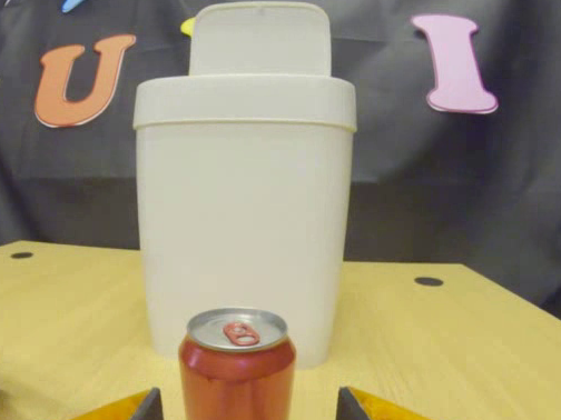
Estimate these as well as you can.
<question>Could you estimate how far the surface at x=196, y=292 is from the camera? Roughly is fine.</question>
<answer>Approximately 12 inches.</answer>
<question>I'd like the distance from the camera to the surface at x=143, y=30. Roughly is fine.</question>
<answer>Approximately 31 inches.</answer>
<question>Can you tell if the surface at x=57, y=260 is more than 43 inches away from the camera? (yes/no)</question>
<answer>No.</answer>
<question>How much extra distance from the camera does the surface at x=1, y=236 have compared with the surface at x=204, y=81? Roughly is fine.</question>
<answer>Approximately 21 inches.</answer>
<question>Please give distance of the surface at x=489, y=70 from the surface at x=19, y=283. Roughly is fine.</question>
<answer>Approximately 42 inches.</answer>
